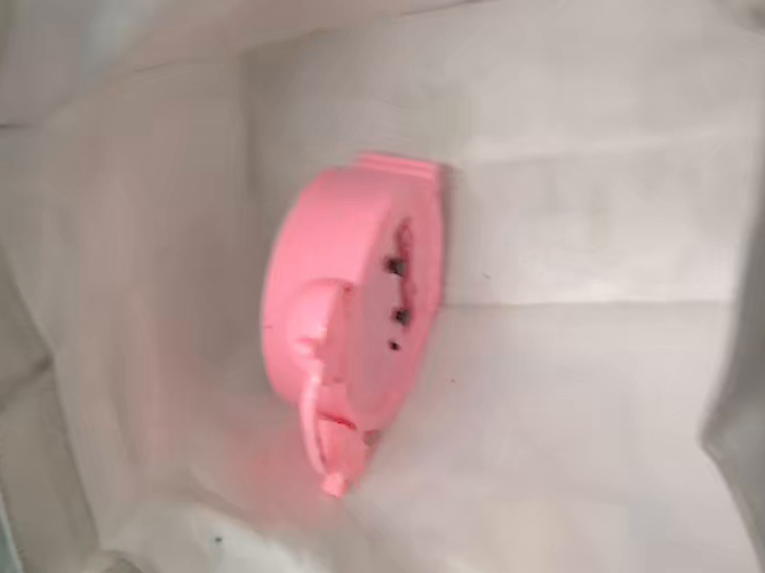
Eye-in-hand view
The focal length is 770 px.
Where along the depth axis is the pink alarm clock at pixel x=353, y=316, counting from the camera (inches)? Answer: ~11.1 inches
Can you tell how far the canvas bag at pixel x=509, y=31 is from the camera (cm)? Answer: ~28.1 centimetres
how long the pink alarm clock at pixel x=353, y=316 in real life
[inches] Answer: ~5.0 inches
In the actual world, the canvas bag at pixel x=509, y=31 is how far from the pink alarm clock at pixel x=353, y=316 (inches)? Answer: ~4.4 inches
